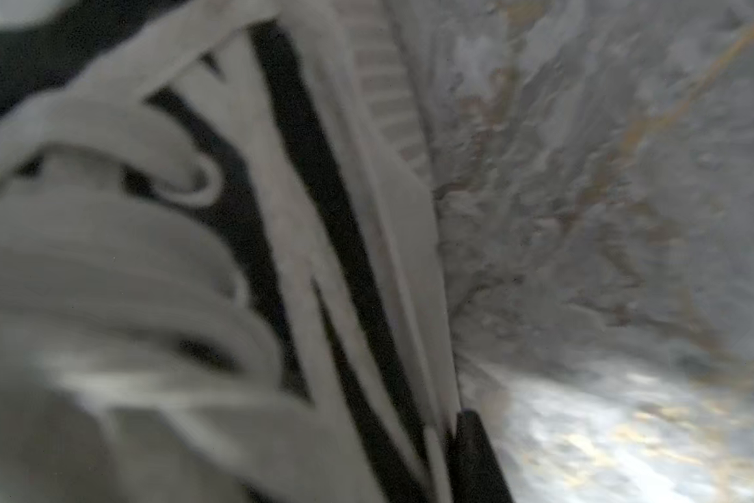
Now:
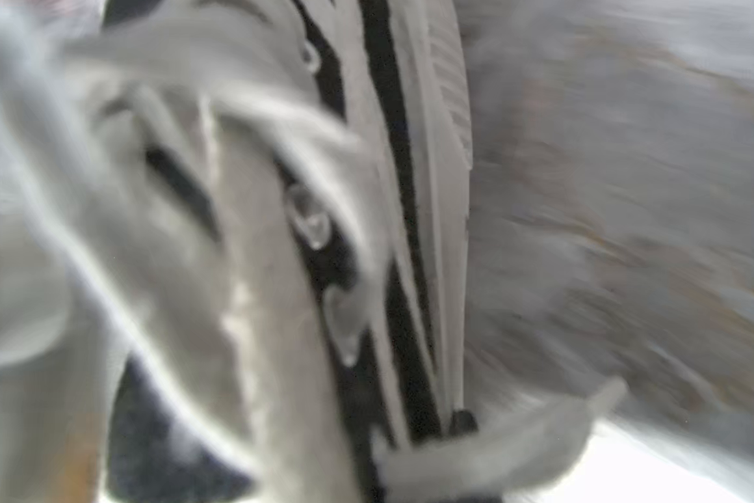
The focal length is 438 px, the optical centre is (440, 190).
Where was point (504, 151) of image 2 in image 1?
[601, 207]
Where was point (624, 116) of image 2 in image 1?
out of view
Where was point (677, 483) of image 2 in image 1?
out of view
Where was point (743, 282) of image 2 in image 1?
out of view
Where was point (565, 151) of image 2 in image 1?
[705, 221]
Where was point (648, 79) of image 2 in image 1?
out of view
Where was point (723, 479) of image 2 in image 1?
out of view
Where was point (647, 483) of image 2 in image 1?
out of view
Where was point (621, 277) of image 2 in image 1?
out of view
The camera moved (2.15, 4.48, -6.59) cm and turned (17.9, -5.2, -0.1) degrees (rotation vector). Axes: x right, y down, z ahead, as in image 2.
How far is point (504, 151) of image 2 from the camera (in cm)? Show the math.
Same point in image 1: (601, 207)
Lens distortion: small
Corrected for the turn = (601, 207) rotated by (-17.9, 5.2, 0.1) degrees = (660, 355)
Shift in y = 355 − 151 = 204 px
Pixels from centre = 355 − 190 = 165 px
Depth = (focal length × move down − pixels from centre × move ahead) ÷ shift = (438 × 4.48 − 165 × (-6.59)) ÷ 204 = (1962.24 − (-1087.35)) ÷ 204 = 3049.59 ÷ 204 = 14.9 cm
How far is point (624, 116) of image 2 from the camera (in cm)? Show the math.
Same point in image 1: out of view, so can't triangulate
Depth ≈ 13.9 cm
